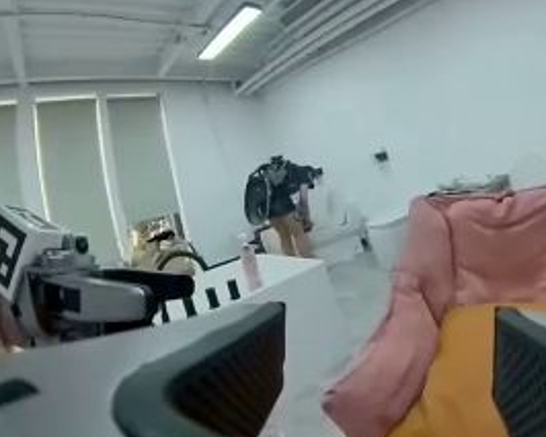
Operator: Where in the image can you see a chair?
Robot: 520,255
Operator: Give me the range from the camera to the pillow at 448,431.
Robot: About 1.4 ft
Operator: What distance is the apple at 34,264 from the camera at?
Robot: The camera can't see the apple from here.
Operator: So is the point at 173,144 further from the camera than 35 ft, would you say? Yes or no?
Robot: No
